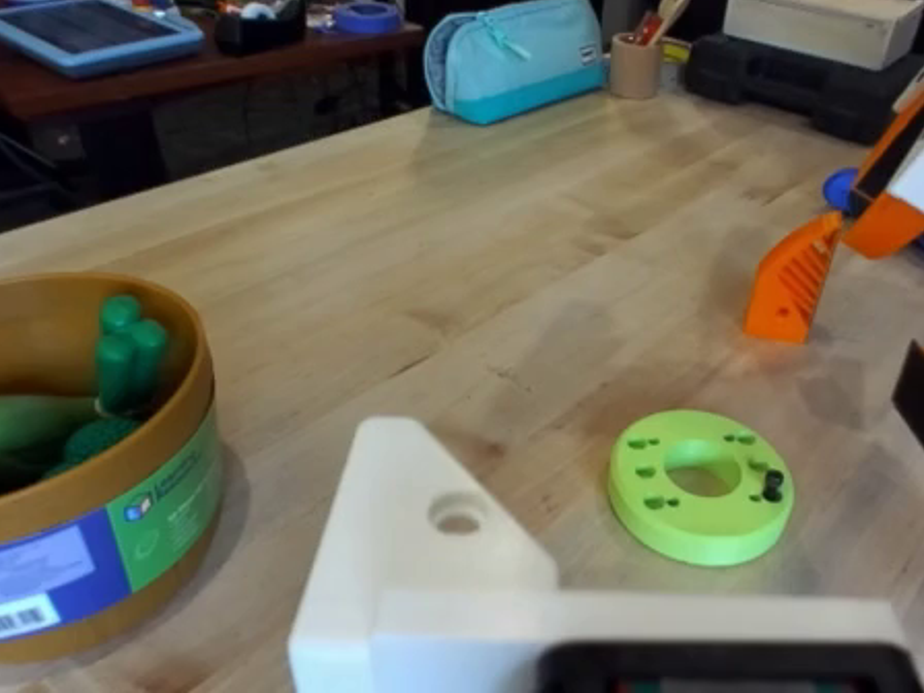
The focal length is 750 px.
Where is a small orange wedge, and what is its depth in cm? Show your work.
Position in the image: (790, 289)
Opposite edges: (768, 338), (810, 220)
Apparent size = sqrt((810 - 768)^2 + (338 - 220)^2) = 125 px
Actual size: about 8.1 cm
Distance from the camera = focal length * actual size / apparent size = 750 * 8.1 / 125 = 48.6 cm
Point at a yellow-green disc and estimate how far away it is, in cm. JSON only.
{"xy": [698, 489], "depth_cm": 36.9}
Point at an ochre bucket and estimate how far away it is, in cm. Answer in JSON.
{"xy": [108, 539], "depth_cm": 26.5}
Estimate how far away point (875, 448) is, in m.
0.41
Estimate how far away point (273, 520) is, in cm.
34.8
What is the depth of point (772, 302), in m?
0.47
